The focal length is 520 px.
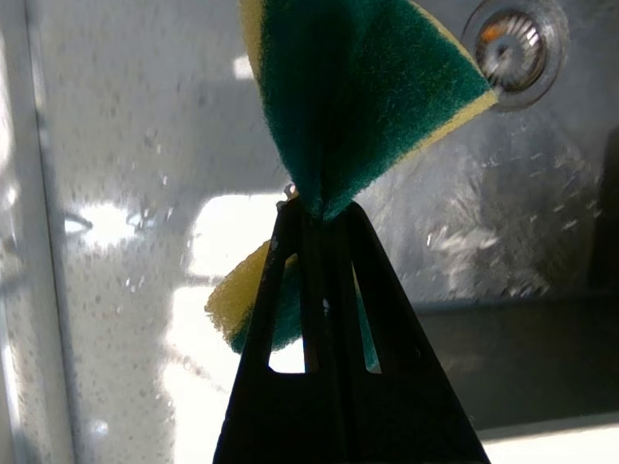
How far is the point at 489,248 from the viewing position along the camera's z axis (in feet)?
1.809

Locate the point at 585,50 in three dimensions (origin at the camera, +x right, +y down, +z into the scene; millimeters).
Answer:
(273, -180, 532)

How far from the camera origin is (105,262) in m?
0.270

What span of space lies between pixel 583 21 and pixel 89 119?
48.8cm

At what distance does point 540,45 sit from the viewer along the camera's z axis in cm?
52.0

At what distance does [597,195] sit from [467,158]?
0.518 feet

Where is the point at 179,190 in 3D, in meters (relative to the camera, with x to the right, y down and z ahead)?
(-0.070, -0.022, 0.275)

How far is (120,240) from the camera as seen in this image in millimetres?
270

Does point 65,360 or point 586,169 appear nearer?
point 65,360

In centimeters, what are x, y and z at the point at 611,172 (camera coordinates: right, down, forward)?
(31.6, -6.2, 56.5)

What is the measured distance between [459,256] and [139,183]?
0.371m

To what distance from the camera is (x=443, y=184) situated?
52.5 cm

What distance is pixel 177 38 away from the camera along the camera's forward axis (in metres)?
0.268

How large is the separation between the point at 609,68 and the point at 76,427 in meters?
0.573

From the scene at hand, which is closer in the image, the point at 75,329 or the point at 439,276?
the point at 75,329

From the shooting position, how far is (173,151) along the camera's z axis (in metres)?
0.272

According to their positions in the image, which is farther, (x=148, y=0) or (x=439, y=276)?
(x=439, y=276)

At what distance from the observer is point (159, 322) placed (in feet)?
0.926

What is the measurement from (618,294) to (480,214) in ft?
0.642

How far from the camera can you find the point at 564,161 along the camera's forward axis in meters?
0.550

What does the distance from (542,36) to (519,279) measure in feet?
0.805
